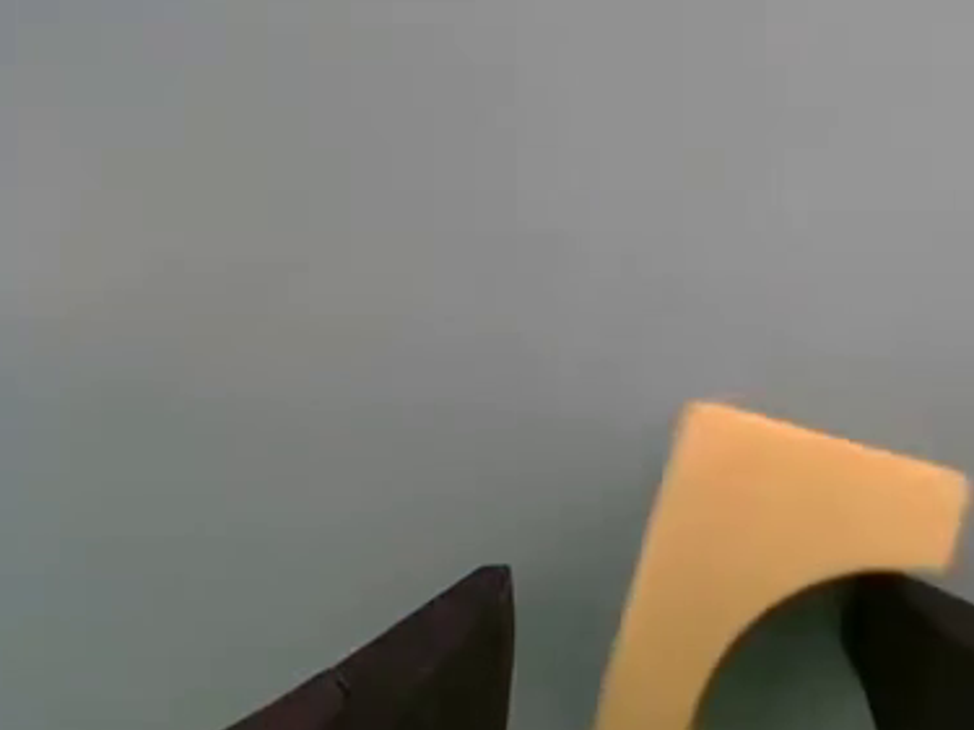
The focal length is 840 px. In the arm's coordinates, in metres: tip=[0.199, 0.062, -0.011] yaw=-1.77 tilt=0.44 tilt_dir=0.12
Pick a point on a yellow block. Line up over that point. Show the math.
Yellow block: pixel (770, 539)
Spot straight below the gripper: (686, 596)
Gap right in the image ≈ 0.010 m
Gap up in the image ≈ 0.008 m
Image right, in the arm's axes = (cos(yaw), sin(yaw)) = (cos(-1.77), sin(-1.77)) = (-0.198, -0.980)
Image up, in the arm's axes = (-sin(yaw), cos(yaw)) = (0.980, -0.198)
Move = gap right · image right + gap up · image up = 0.010 · (-0.198, -0.980) + 0.008 · (0.980, -0.198) = (0.006, -0.011) m
New position = tip + move = (0.199, 0.062) + (0.006, -0.011) = (0.205, 0.051) m
Distance to move = √(0.006² + (-0.011)²) = 0.013 m
Already lined up (within 0.02 m)? 0.013 < 0.02, so yes
